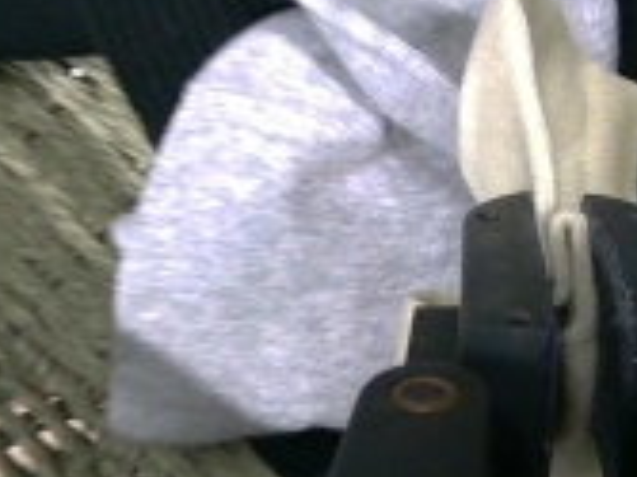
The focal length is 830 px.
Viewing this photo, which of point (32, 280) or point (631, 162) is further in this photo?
point (32, 280)

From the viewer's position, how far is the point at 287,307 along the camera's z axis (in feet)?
0.52

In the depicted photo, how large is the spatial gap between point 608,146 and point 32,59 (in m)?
0.12

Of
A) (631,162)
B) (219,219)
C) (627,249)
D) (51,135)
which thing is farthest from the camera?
(51,135)

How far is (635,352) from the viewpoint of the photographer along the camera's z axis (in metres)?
0.07

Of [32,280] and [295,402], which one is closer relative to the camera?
[295,402]

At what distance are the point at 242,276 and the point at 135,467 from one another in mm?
68

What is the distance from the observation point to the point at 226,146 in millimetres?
153

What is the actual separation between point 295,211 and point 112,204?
59 mm

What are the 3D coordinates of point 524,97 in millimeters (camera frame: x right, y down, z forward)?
(29, -20, 113)

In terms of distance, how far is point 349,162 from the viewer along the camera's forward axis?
0.15 meters

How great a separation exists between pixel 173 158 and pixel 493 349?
0.10 metres

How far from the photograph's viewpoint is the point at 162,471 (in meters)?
0.20

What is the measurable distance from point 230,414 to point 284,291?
0.03 metres

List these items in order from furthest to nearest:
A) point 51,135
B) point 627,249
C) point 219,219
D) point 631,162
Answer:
point 51,135 → point 219,219 → point 631,162 → point 627,249

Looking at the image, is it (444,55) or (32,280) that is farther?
(32,280)

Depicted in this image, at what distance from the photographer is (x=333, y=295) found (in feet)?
0.52

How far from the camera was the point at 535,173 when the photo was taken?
0.366ft

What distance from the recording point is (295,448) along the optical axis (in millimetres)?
187

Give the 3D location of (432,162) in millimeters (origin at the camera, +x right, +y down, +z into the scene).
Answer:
(22, -14, 155)

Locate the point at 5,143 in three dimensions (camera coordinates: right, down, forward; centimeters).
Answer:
(-6.7, -2.1, 19.9)

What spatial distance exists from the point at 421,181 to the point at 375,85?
0.085 ft

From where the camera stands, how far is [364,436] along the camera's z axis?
68mm
